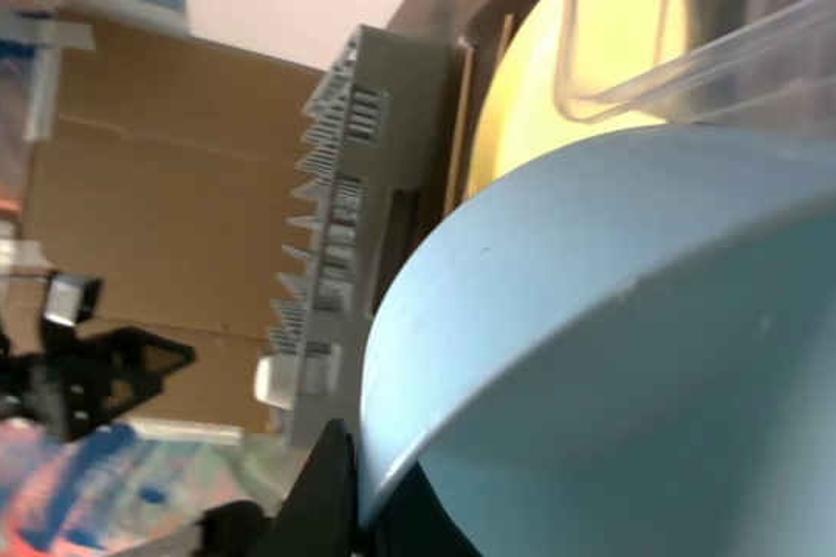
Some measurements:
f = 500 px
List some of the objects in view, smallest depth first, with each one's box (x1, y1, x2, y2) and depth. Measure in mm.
yellow plate: [466, 0, 687, 198]; 366 mm
gray plastic dish rack: [268, 26, 449, 447]; 543 mm

